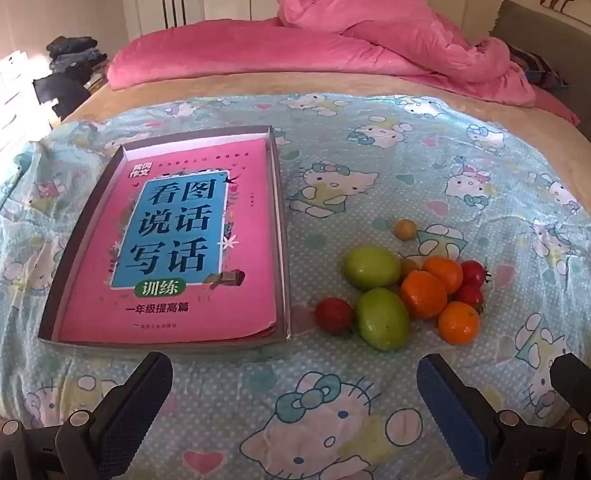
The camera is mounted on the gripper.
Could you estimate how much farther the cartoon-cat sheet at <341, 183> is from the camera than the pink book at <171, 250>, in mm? about 86mm
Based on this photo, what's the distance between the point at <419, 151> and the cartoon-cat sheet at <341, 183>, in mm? about 171mm
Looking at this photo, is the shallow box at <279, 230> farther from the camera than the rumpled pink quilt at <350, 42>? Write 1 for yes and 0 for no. 0
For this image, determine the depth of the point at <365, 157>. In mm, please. about 399mm
